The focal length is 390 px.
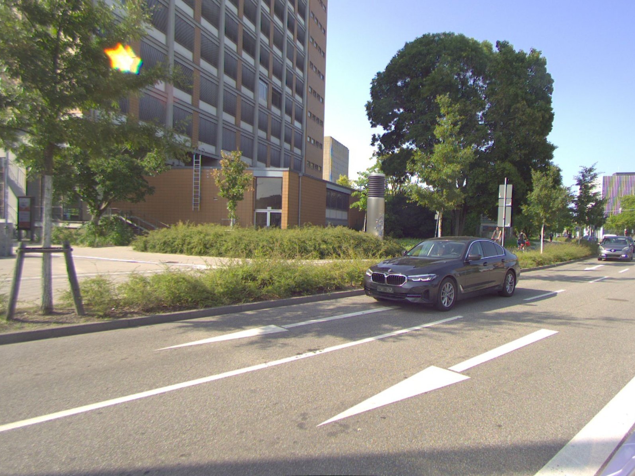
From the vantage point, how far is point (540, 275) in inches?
569

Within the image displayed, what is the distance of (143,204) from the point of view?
93.7ft

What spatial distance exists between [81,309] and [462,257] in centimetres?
731

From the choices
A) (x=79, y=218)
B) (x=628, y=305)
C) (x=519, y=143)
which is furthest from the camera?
(x=519, y=143)

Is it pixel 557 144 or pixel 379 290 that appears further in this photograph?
pixel 557 144

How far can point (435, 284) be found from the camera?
7602mm

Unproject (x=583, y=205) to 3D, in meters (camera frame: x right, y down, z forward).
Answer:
(20.41, -2.39, 29.43)

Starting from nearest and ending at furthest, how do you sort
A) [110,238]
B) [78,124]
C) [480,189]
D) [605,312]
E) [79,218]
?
[78,124] < [605,312] < [110,238] < [79,218] < [480,189]

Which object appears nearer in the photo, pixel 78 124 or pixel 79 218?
pixel 78 124

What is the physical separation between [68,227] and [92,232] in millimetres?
1204

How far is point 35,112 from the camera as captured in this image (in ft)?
18.8

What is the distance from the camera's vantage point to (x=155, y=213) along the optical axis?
2831cm

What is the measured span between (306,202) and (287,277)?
62.8ft

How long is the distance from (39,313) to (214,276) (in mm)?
2914

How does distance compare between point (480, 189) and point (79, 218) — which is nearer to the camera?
point (79, 218)

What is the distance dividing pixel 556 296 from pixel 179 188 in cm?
2437

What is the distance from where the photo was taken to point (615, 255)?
24527mm

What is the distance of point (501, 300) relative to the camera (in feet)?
29.1

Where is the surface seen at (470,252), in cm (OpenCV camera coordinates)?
(365, 35, 930)

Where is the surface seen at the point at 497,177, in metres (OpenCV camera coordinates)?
(13.84, -4.49, 29.70)

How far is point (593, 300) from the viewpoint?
880cm

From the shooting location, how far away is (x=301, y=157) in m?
57.1

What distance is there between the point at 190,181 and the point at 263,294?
2103 cm
